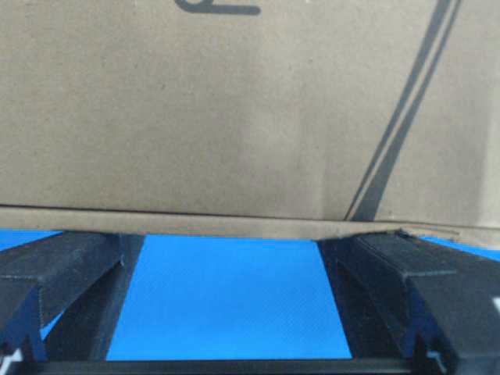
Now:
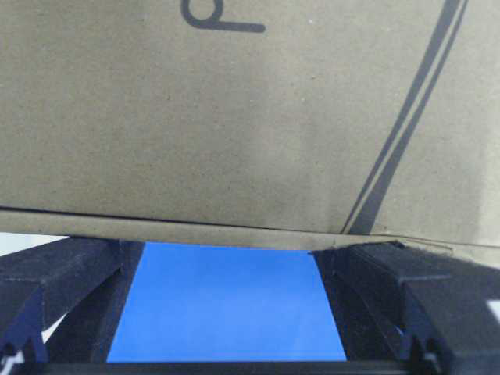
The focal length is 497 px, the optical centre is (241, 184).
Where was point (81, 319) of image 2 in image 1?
on the gripper
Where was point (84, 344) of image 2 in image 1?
on the gripper
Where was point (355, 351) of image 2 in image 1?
on the gripper
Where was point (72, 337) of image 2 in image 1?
on the gripper
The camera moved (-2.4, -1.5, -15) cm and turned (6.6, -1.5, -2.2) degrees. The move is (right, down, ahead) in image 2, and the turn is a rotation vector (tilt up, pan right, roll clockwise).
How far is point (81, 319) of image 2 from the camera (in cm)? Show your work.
Match in image 1: it moves with the camera, so can't triangulate
Depth by eye ≈ 12.8 cm
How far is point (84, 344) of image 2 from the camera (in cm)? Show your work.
Match in image 1: it moves with the camera, so can't triangulate
Depth by eye ≈ 12.1 cm
